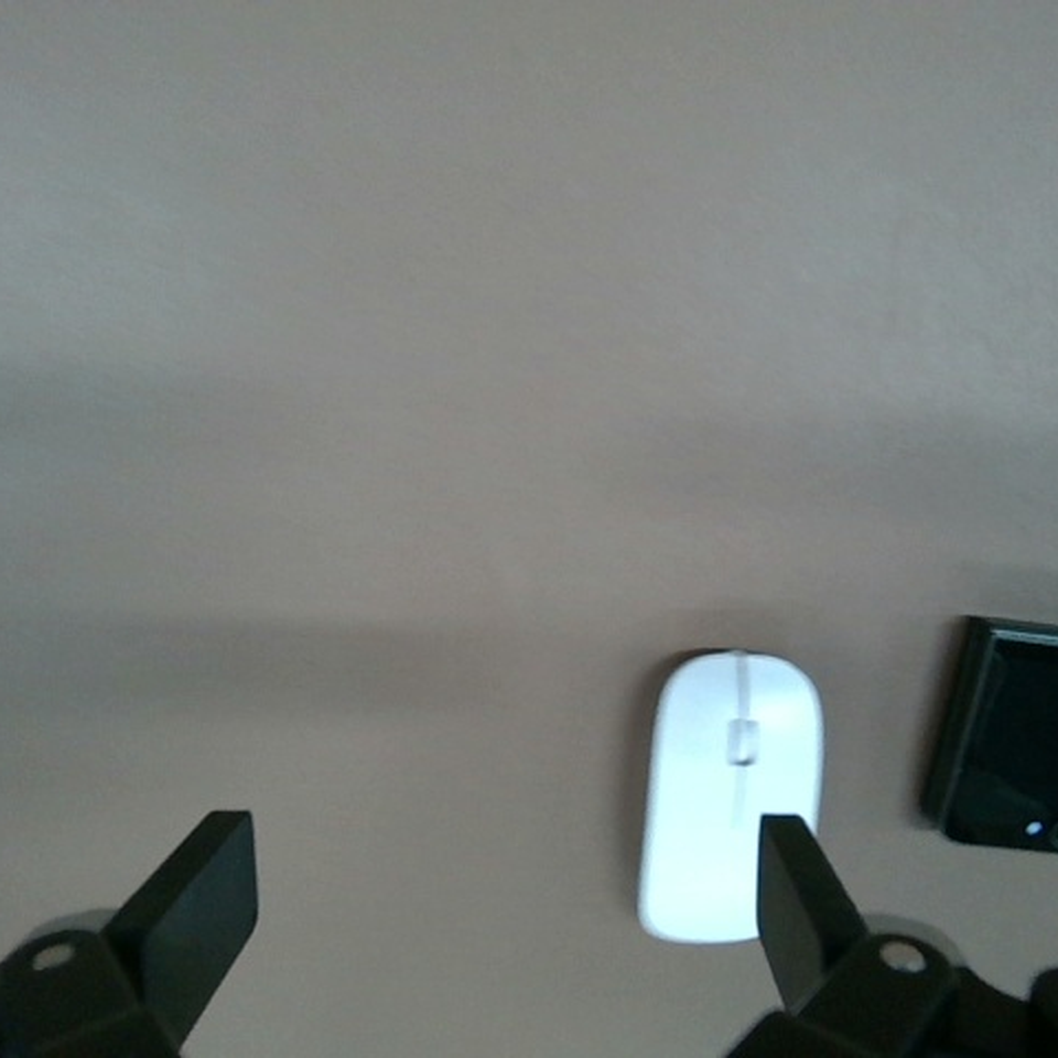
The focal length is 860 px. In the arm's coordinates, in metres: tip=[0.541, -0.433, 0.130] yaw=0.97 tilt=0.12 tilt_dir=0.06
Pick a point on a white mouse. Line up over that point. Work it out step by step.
White mouse: pixel (737, 743)
Spot straight below the gripper: (501, 650)
Gap right in the image ≈ 0.078 m
Gap up in the image ≈ -0.030 m
Image right, in the arm's axes = (cos(yaw), sin(yaw)) = (cos(0.97), sin(0.97)) = (0.565, 0.825)
Image up, in the arm's axes = (-sin(yaw), cos(yaw)) = (-0.825, 0.565)
Move = gap right × image right + gap up × image up = 0.078 × (0.565, 0.825) + (-0.030) × (-0.825, 0.565) = (0.069, 0.047) m
Target = tip + move = (0.541, -0.433) + (0.069, 0.047) = (0.610, -0.386) m
Distance to move = √(0.069² + 0.047²) = 0.083 m
Lined up before the move (within 0.02 m)? 0.083 ≥ 0.02, so no
